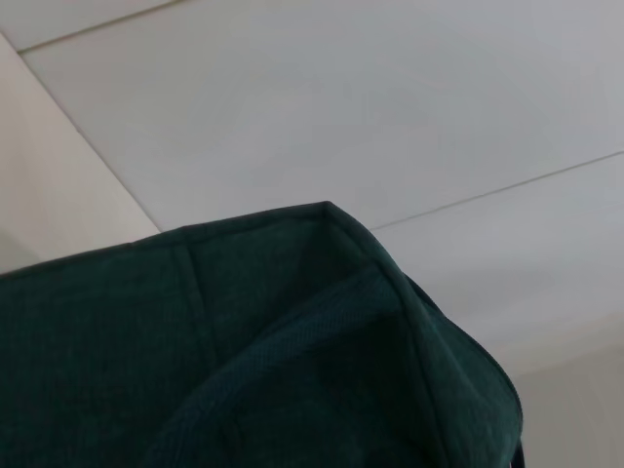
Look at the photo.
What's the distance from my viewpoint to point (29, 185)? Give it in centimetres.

34.3 centimetres

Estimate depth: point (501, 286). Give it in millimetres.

1000 millimetres

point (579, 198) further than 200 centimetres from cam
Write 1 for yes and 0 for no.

0

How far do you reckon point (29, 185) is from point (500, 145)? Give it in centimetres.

46.5 centimetres

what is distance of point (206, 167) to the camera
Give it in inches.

21.0 inches

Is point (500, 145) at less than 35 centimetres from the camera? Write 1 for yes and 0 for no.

0

